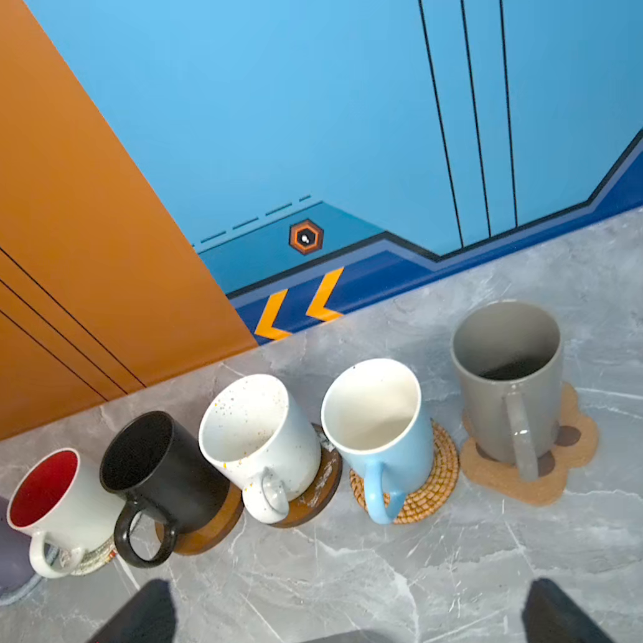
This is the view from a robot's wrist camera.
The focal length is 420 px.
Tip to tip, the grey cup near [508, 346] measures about 130 mm.
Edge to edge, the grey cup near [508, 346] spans 71 mm.
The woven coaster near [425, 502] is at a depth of 379 mm.
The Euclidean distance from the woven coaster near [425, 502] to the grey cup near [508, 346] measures 149 mm.
